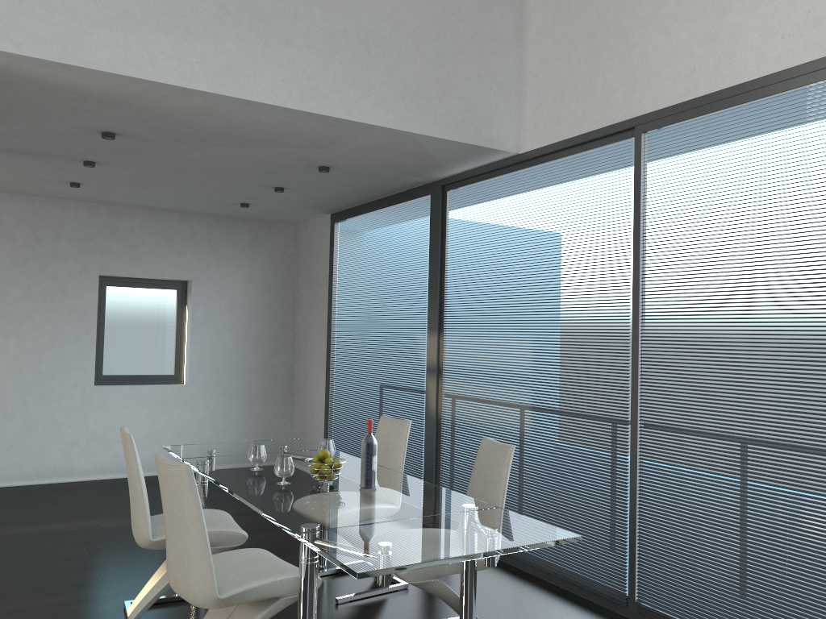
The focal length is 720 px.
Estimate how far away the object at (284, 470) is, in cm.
347.7
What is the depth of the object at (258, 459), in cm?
381.9
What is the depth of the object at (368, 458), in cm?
343.2
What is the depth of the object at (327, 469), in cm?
352.3
